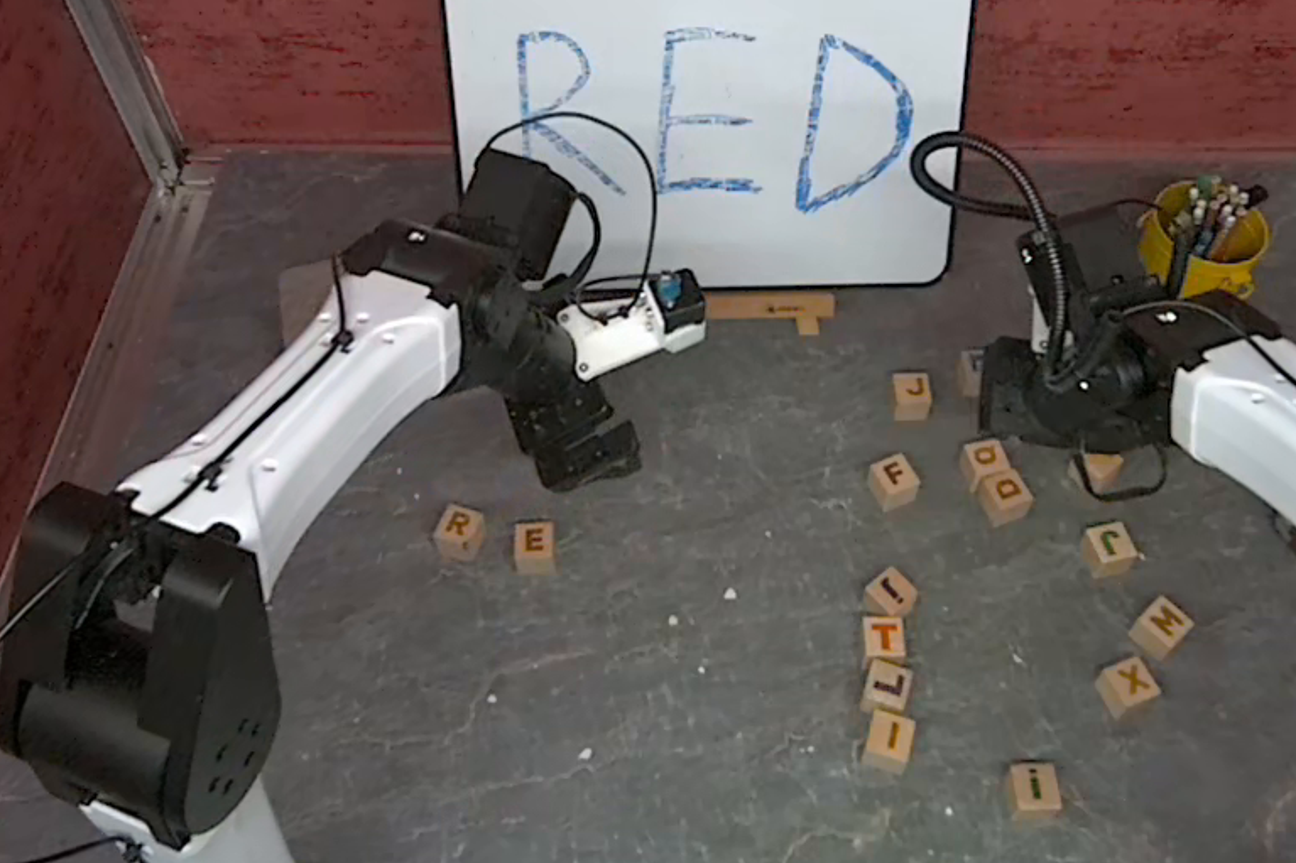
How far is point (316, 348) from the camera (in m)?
0.568
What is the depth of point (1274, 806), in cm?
84.4
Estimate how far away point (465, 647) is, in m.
0.911
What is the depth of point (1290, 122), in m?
1.245
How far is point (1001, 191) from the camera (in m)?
1.220
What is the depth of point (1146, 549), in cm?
96.5
